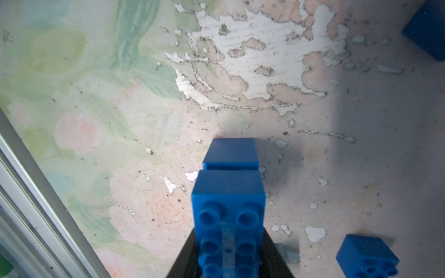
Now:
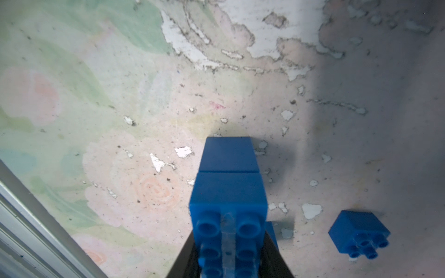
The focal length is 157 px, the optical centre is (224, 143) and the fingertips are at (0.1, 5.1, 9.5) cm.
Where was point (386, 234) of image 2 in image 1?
[395, 262]
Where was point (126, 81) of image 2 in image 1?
[148, 120]
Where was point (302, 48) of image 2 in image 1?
[289, 90]
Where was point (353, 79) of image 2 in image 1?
[338, 113]
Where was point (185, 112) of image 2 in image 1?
[193, 143]
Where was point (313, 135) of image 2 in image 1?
[307, 161]
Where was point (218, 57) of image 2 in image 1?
[219, 100]
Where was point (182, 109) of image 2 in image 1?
[191, 140]
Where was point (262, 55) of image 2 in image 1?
[256, 97]
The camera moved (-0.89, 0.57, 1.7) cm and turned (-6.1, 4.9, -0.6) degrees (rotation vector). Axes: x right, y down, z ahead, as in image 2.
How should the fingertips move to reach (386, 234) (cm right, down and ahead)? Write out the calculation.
Same point in image 1: (395, 262)
Lens distortion: small
With the camera's turn undone = (395, 262) rotated by (6.1, -4.9, 0.6) degrees = (357, 231)
Parallax in x = 357 - 386 = -29 px
Pixels from centre = 357 - 224 = 133 px
Depth = (focal length * move right - pixels from centre * move ahead) / parallax = (157 * (-0.89) - 133 * 1.7) / (-29) = (-139.73 - 226.1) / (-29) = -365.83 / (-29) = 12.6 cm
Right of the camera ~ 13.1 cm
Down from the camera ~ 6.9 cm
From the fingertips = (right, down, depth) - fingertips = (13.1, 6.9, 12.6) - (0.1, 5.1, 9.5) = (13.0, 1.8, 3.1) cm
Would the fingertips close on that exact spot? no
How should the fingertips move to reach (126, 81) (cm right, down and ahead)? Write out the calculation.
Same point in image 1: (148, 120)
Lens distortion: small, but non-square pixels can throw off triangulation
Depth by eye ~ 9.5 cm
Right of the camera ~ -6.0 cm
Down from the camera ~ -3.5 cm
From the fingertips = (right, down, depth) - fingertips = (-6.0, -3.5, 9.5) - (0.1, 5.1, 9.5) = (-6.1, -8.6, 0.0) cm
Would the fingertips close on that exact spot? no
